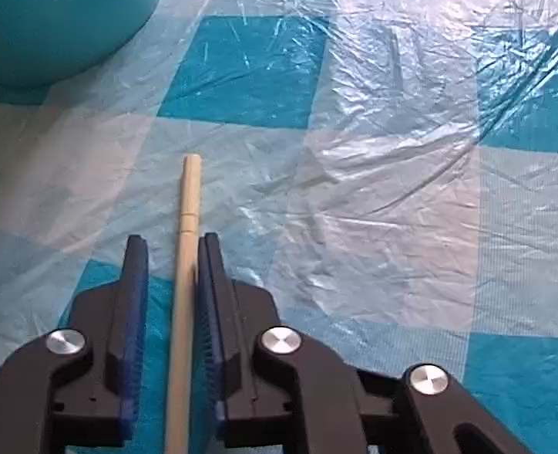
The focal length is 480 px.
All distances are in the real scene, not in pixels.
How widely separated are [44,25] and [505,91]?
6.73 inches

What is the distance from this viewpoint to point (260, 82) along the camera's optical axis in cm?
16.1

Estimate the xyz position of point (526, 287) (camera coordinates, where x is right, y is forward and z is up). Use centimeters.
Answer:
(6.7, 11.4, -1.9)

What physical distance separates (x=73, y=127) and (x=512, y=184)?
0.505ft

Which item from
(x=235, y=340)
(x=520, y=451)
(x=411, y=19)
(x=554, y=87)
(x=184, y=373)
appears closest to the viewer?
(x=520, y=451)

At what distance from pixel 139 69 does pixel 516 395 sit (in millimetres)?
171

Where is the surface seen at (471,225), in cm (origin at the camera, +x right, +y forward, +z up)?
(5.4, 12.5, -0.2)

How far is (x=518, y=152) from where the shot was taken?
0.13m

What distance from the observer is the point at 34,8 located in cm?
14.4

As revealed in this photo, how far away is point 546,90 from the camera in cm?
14.0

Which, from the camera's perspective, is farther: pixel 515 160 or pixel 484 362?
pixel 515 160

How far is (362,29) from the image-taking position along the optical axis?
0.17 m

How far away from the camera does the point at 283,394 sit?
3.18 inches

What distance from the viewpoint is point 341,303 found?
12.2cm

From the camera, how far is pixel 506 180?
0.13 m

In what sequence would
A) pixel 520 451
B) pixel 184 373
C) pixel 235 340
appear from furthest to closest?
pixel 184 373 → pixel 235 340 → pixel 520 451

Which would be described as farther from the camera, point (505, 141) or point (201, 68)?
point (201, 68)

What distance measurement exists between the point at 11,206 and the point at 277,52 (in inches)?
4.47

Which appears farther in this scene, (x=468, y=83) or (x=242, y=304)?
(x=468, y=83)

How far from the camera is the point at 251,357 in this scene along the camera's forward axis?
8.6 cm

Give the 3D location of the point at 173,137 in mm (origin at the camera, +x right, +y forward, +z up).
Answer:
(-35, 155, 30)

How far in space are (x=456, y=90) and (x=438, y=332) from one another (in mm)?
79

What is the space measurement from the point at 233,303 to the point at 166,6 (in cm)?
15.1
